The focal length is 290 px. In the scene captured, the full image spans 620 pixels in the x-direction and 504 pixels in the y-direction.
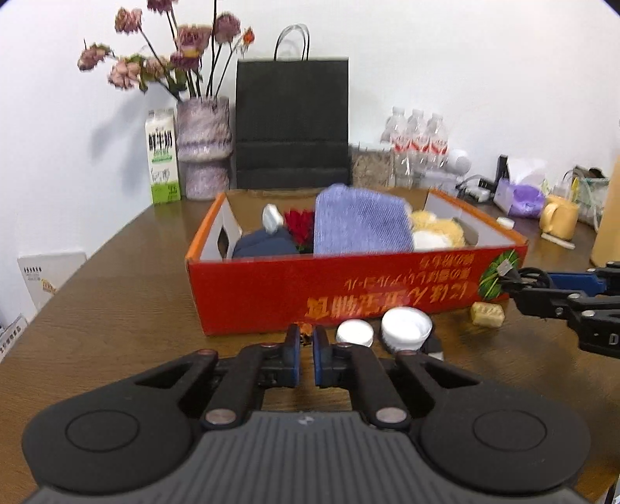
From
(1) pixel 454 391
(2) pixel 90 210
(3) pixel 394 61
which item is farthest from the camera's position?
(2) pixel 90 210

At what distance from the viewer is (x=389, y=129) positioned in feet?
2.29

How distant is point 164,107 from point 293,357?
0.77 metres

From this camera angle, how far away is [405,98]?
0.68 metres

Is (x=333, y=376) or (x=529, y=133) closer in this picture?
(x=333, y=376)

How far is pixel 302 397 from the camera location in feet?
0.57

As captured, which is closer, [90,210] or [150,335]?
[150,335]

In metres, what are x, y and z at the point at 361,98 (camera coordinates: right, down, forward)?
(0.134, -0.402, 0.677)

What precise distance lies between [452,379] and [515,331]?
21.9cm

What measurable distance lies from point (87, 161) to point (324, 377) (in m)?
0.91

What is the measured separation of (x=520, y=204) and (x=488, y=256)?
50.7 centimetres

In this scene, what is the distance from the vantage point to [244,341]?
0.735ft

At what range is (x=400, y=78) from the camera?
65.8 cm

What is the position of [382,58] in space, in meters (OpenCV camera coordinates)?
(0.194, -0.513, 0.631)

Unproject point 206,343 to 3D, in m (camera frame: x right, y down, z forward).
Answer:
(-0.085, 0.074, 0.220)

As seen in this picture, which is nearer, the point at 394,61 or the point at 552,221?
the point at 552,221

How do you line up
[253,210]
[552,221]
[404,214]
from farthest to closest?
[552,221] → [253,210] → [404,214]

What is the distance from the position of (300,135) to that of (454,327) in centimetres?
51.3

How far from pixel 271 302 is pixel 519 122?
1017mm

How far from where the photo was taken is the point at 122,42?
20.29 inches

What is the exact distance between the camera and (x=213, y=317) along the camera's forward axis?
0.22m

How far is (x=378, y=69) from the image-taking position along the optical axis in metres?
0.65

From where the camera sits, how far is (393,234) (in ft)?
0.83
